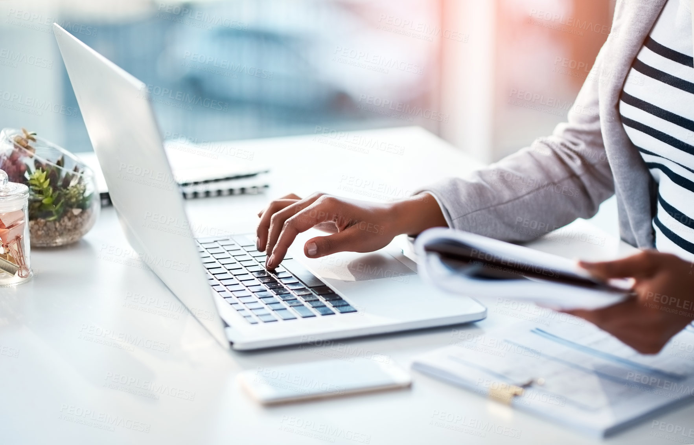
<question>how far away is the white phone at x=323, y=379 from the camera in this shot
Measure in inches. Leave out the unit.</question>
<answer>34.4</answer>
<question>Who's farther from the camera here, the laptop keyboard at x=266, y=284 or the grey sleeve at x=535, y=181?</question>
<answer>grey sleeve</answer>
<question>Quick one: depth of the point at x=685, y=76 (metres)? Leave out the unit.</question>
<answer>1.094</answer>
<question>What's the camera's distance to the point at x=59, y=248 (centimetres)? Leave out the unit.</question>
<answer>117.4</answer>
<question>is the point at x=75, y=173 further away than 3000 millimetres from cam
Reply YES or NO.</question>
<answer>NO</answer>
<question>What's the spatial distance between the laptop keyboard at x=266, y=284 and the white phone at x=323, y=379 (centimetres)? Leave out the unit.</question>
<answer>18.0</answer>
